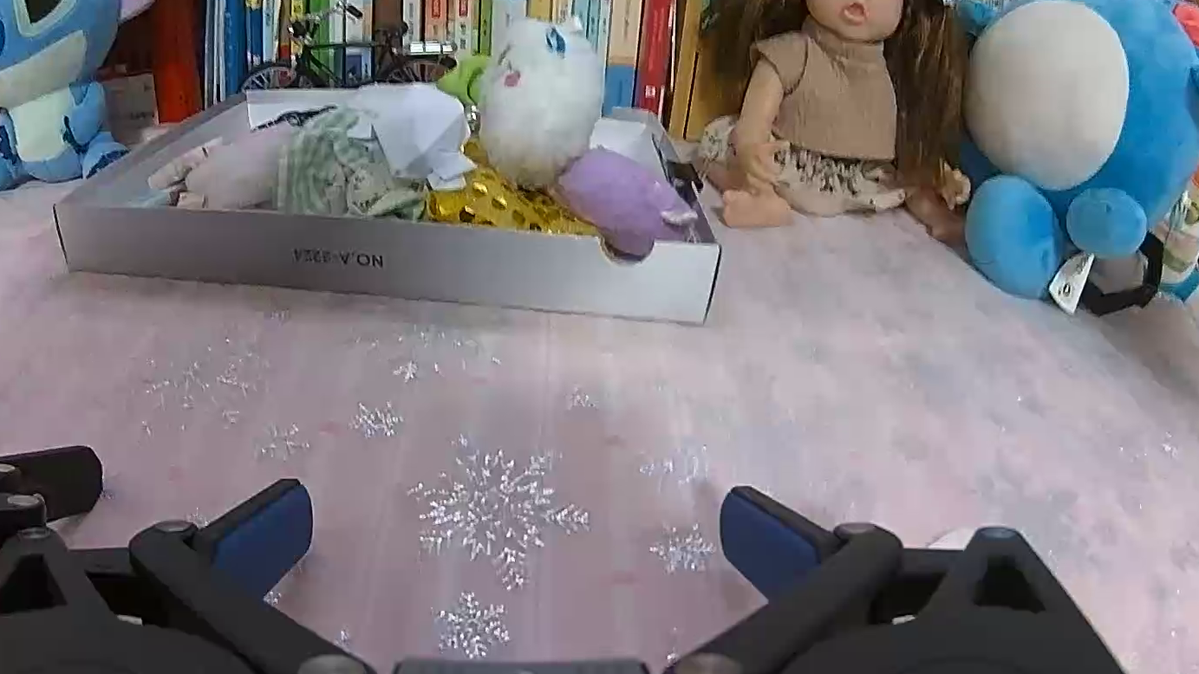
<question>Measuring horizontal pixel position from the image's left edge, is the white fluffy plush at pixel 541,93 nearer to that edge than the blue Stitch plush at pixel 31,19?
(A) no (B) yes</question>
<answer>(A) no</answer>
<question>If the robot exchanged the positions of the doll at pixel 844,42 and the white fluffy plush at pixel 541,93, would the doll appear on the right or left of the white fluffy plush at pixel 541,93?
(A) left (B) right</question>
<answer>(A) left</answer>
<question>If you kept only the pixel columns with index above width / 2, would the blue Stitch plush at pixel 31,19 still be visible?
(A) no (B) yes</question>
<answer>(A) no</answer>
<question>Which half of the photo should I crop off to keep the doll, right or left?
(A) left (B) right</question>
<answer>(A) left</answer>
